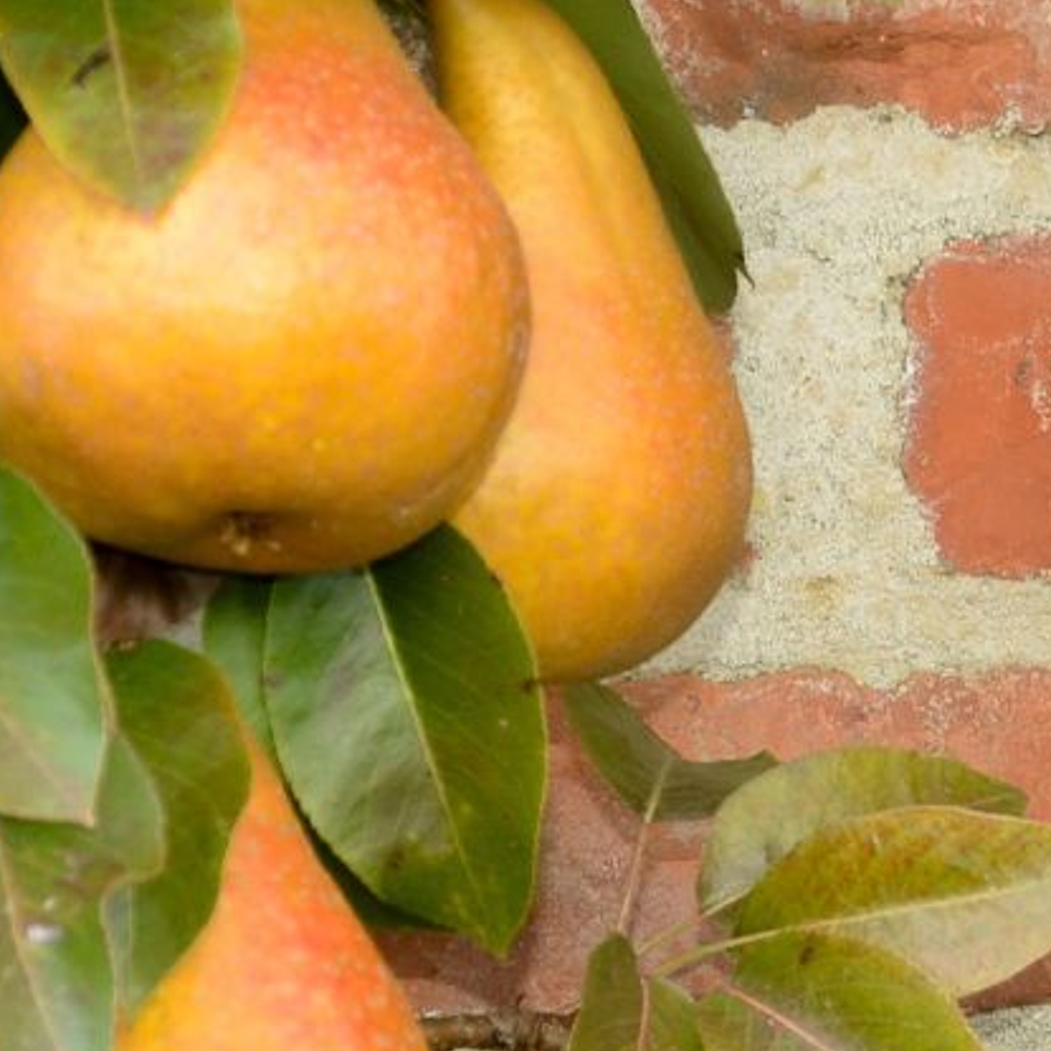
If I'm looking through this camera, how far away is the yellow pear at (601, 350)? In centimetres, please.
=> 73.2 centimetres from the camera.
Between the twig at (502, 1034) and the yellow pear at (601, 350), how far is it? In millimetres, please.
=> That's roughly 130 millimetres.
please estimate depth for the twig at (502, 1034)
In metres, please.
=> I'd estimate 0.787 metres.
